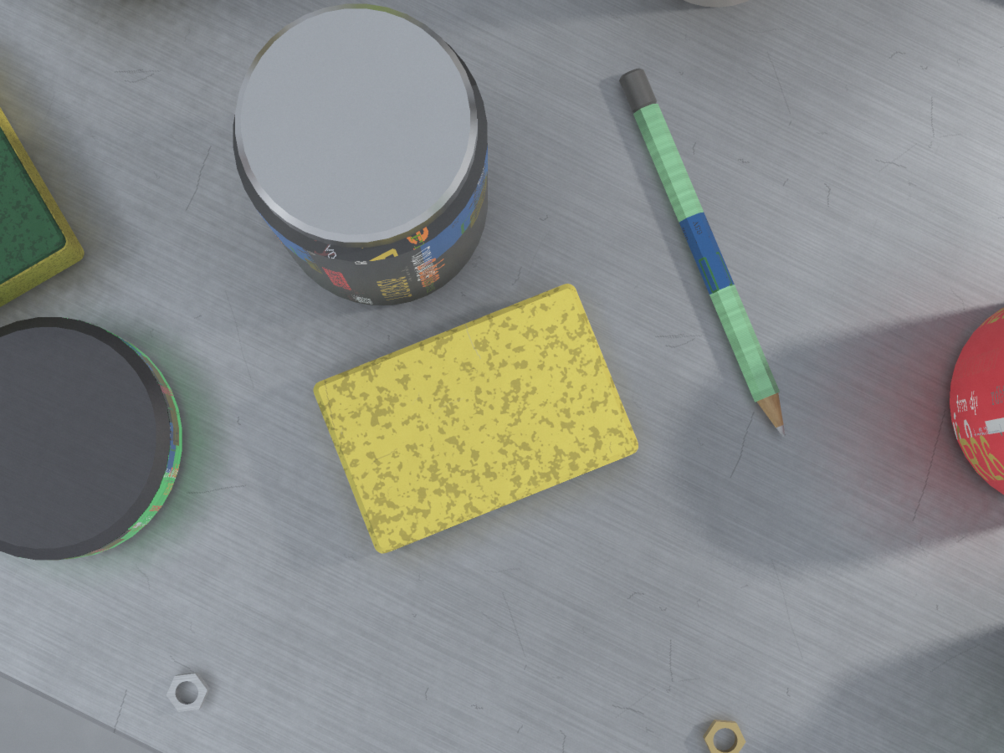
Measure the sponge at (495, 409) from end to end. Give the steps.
True span ≈ 9.9 cm
Edges: (344, 470), (606, 365)
Apparent span = √((606 - 344)² + (470 - 365)²) = 282 px
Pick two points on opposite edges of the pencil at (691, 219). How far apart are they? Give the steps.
True span ≈ 14.4 cm
Edges: (629, 71), (783, 435)
Apparent span = √((783 - 629)² + (435 - 71)²) = 395 px
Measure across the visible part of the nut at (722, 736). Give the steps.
True span ≈ 1.4 cm
Edges: (703, 736), (743, 736)
Apparent span = 743 - 703 = 40 px
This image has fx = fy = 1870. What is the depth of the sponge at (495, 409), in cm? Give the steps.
Depth = focal length × true span / apparent span = 1870 × 9.9 / 282 = 65.6 cm
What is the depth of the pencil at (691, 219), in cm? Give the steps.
Depth = focal length × true span / apparent span = 1870 × 14.4 / 395 = 68.2 cm
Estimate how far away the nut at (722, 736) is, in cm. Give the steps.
Depth = focal length × true span / apparent span = 1870 × 1.4 / 40 = 65.5 cm
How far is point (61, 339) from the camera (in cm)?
65.1
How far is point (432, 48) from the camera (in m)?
0.549
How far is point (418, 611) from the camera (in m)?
0.680
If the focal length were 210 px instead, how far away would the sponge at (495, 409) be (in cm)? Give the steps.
Depth = focal length × true span / apparent span = 210 × 9.9 / 282 = 7.4 cm
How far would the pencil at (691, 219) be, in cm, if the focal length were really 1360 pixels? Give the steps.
Depth = focal length × true span / apparent span = 1360 × 14.4 / 395 = 49.6 cm
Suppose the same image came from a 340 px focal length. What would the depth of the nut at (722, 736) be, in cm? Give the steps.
Depth = focal length × true span / apparent span = 340 × 1.4 / 40 = 11.9 cm
